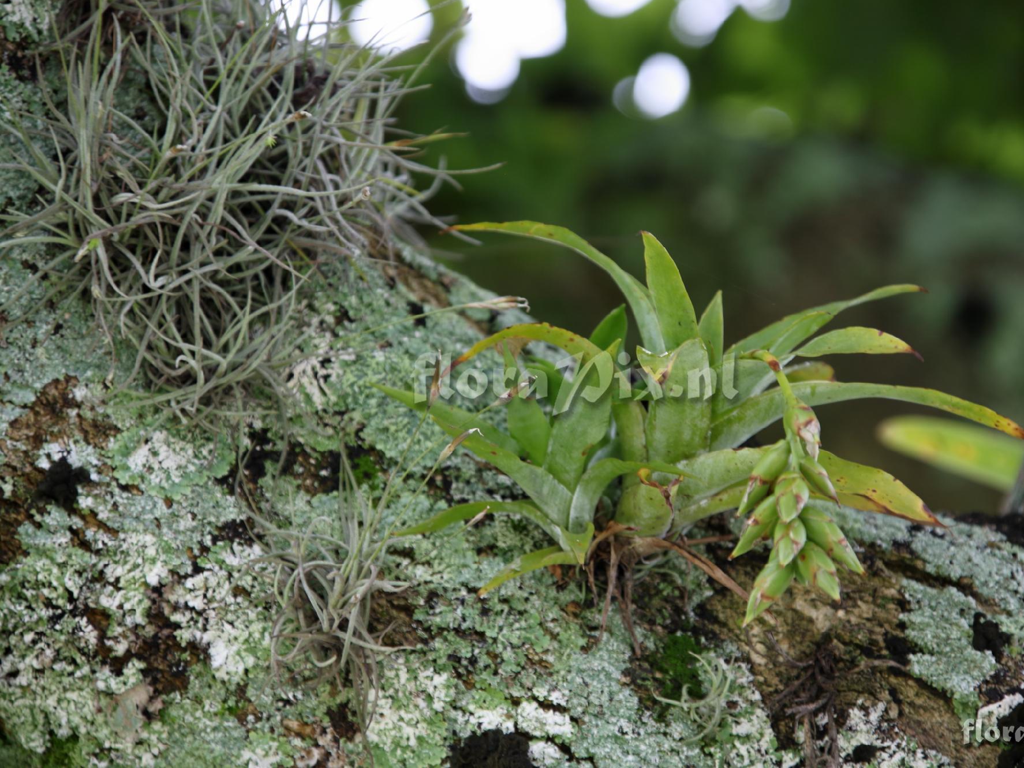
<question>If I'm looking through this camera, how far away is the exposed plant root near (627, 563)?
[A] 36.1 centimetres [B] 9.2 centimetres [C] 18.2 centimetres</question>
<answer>A</answer>
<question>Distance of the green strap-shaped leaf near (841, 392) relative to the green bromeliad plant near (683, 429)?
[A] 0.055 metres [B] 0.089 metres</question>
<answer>A</answer>
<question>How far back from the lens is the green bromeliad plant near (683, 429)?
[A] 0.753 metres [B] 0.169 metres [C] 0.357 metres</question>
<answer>C</answer>
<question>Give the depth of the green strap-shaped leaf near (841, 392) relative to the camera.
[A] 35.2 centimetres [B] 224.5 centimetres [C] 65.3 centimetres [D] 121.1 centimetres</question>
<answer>A</answer>
